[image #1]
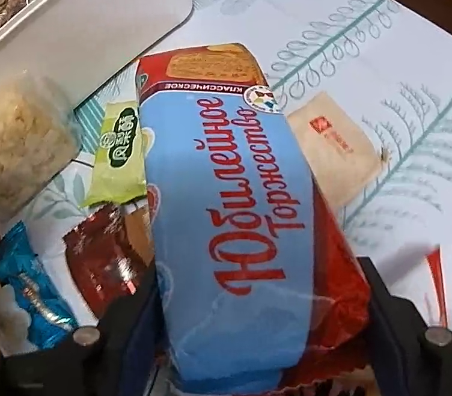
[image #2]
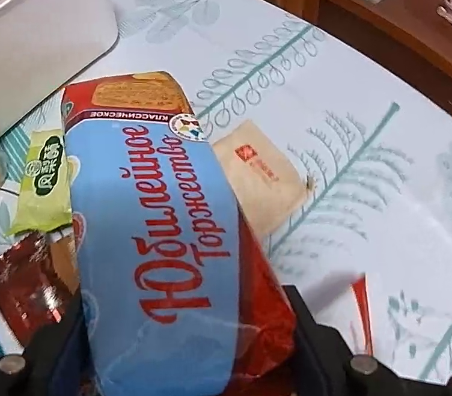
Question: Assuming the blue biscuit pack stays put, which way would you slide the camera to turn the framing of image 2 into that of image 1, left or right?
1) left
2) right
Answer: 1

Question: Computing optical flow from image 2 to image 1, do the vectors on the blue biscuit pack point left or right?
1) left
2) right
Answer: 2

